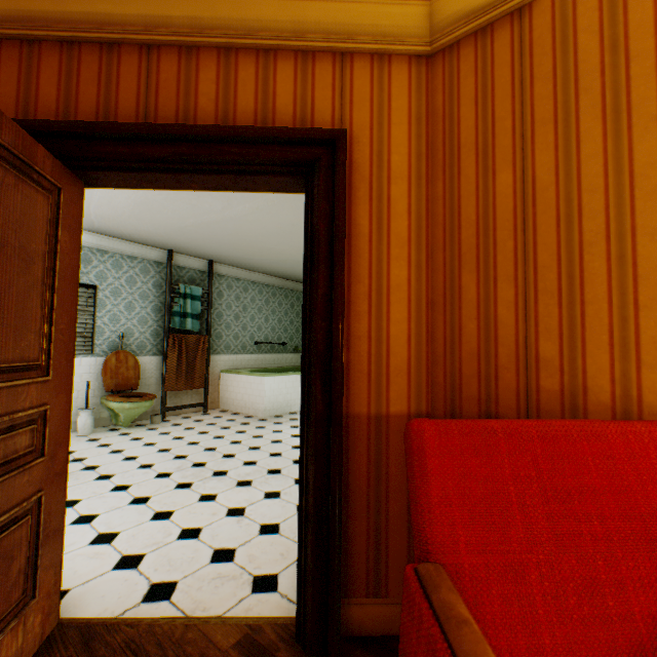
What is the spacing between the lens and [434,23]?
5.60 ft

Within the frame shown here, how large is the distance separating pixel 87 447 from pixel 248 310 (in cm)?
431

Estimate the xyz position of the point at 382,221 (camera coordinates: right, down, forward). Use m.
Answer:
(0.28, -0.56, 1.72)

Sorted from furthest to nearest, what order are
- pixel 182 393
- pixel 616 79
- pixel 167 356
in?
pixel 182 393 → pixel 167 356 → pixel 616 79

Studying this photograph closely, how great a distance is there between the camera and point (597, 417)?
4.19ft

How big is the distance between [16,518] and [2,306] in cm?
88

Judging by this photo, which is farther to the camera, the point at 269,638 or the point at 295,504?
the point at 295,504

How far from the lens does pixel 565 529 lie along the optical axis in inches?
34.7

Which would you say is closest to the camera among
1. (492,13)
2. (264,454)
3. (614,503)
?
(614,503)

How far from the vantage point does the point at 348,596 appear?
1.62 m

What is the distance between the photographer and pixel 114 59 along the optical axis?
173 centimetres

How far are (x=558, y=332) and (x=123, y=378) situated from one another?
620 cm

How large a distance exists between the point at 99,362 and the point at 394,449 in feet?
18.5

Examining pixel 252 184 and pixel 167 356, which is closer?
pixel 252 184

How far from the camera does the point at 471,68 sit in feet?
5.39

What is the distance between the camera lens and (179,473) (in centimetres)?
354

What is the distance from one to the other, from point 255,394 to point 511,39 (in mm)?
6168

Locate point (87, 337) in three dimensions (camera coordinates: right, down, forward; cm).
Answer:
(-396, 14, 540)

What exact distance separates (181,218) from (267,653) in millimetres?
4809

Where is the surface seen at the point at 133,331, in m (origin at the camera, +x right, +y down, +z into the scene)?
(-3.50, 0.05, 5.92)

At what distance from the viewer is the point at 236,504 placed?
2.88m

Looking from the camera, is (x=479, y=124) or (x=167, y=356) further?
(x=167, y=356)

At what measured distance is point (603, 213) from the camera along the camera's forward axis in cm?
130
